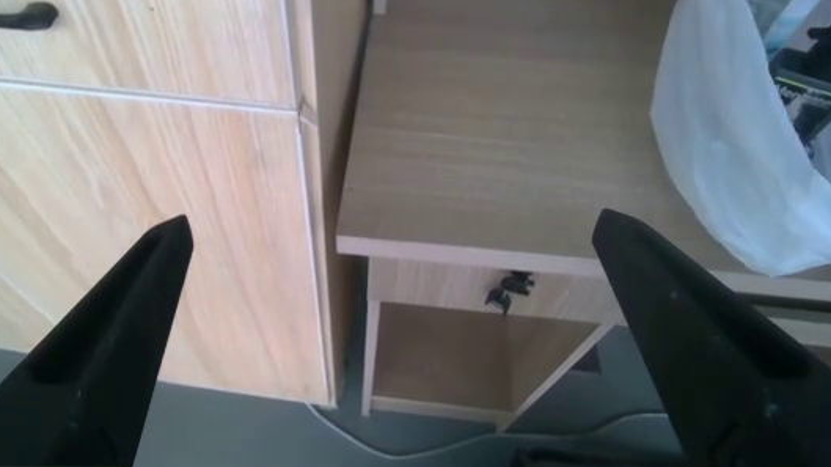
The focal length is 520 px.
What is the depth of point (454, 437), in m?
1.065
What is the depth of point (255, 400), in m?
1.113
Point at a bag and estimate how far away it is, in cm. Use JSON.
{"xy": [735, 120], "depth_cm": 38.5}
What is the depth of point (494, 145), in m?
0.512
